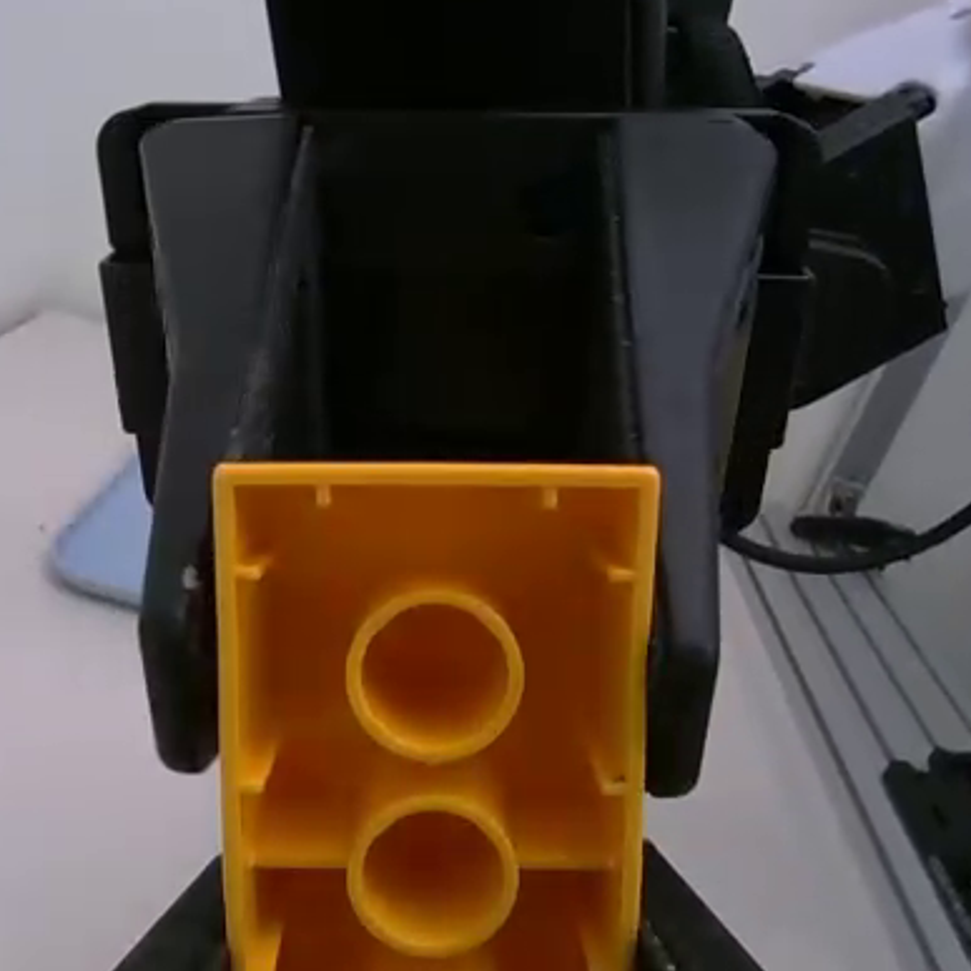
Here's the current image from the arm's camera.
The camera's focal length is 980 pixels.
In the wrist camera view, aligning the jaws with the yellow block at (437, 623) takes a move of 0 millimetres to the right and 33 millimetres up.
